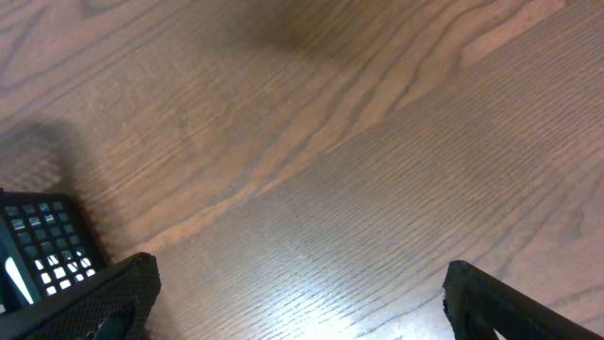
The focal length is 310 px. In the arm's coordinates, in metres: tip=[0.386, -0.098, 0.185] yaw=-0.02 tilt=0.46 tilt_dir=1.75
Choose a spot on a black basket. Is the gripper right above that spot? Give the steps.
Black basket: at (47, 244)
Spot straight below the gripper: (321, 210)
Gap right in the image ≈ -0.232 m
Gap up in the image ≈ -0.026 m
Image right, in the arm's axes = (cos(yaw), sin(yaw)) = (cos(-0.02), sin(-0.02)) = (1.000, -0.020)
Image up, in the arm's axes = (-sin(yaw), cos(yaw)) = (0.020, 1.000)
Move = gap right · image right + gap up · image up = -0.232 · (1.000, -0.020) + (-0.026) · (0.020, 1.000) = (-0.233, -0.021) m
Target = tip + move = (0.386, -0.098) + (-0.233, -0.021) = (0.153, -0.119) m
Distance to move = √((-0.233)² + (-0.021)²) = 0.234 m
Lined up (within 0.02 m)? 0.234 ≥ 0.02, so no
